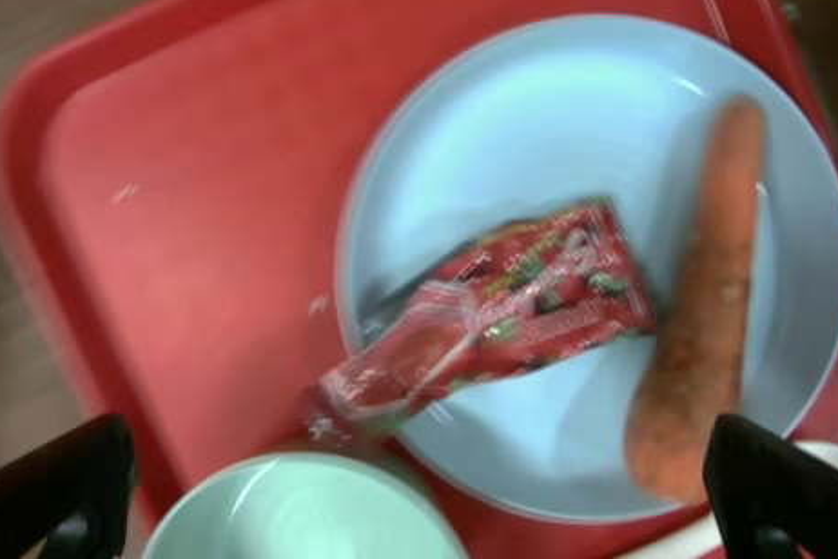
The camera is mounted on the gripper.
To put the red tray at (189,178) dead centre, is aiming the camera a bit more to the left the correct fix? Answer: yes
Looking from the camera, where would a wedge on the carrot stop it from drifting sideways into the wrapper, right or left? Answer: left
To group a napkin with the red tray at (189,178), which side of the photo, left or right, should it be placed on? Answer: left
To shift a digital zoom from framing the wrapper to framing the carrot, which horizontal direction must the view pan in the image, right or left? Answer: right
